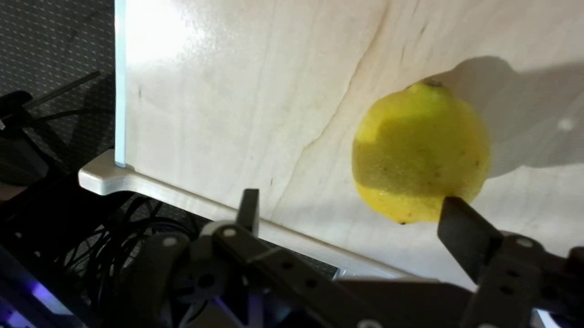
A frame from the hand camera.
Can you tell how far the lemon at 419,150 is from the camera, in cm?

16 cm, roughly.

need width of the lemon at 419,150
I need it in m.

0.07 m or so.

